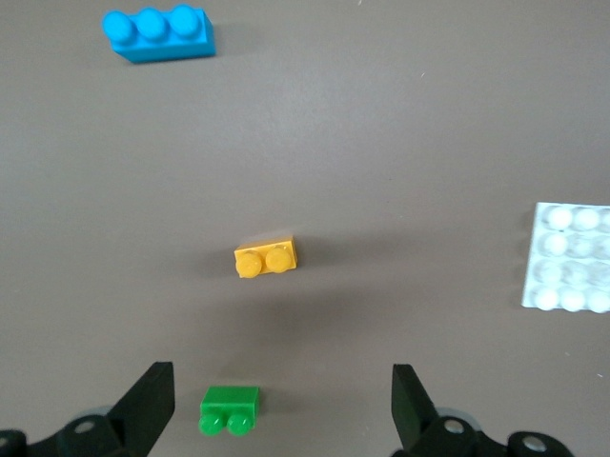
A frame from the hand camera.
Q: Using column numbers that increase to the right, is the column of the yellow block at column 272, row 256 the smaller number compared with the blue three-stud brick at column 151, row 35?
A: no
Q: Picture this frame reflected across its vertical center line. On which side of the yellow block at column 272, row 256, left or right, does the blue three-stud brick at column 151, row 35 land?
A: right
